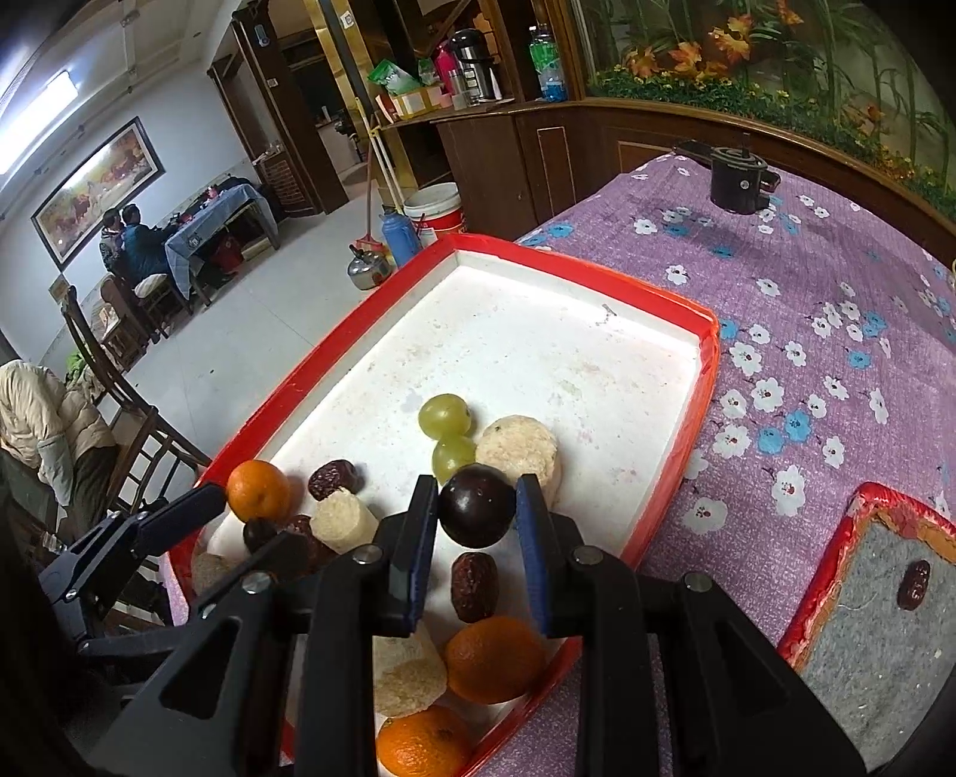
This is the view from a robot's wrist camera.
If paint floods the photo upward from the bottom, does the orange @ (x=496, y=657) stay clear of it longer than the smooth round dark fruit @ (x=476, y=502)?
No.
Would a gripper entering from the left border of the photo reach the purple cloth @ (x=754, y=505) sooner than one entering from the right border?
No.
